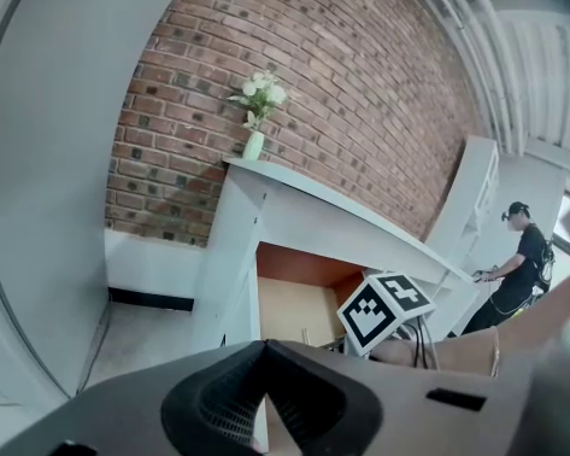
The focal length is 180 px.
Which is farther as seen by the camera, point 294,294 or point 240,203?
point 294,294

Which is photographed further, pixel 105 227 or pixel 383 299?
pixel 105 227

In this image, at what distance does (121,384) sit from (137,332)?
834 millimetres

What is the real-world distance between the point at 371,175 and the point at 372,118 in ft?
1.000

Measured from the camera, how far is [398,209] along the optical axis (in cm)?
122.8

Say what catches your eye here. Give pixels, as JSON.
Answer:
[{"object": "person", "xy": [515, 259]}]

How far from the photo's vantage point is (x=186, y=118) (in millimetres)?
553

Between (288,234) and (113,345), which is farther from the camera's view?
(113,345)

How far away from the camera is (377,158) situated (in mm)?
976

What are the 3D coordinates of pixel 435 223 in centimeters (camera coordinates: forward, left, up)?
(147.8, -141.0, 8.4)

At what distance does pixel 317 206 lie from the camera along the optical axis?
0.242m

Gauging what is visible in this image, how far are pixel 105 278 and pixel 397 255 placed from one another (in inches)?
39.41

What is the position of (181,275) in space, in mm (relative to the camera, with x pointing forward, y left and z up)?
(712, 461, -203)

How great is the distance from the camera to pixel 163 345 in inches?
21.95

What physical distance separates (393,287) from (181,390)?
0.687ft

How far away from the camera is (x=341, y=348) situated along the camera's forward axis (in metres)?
0.203

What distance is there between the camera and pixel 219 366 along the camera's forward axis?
0.066m

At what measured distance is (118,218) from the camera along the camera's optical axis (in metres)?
0.551
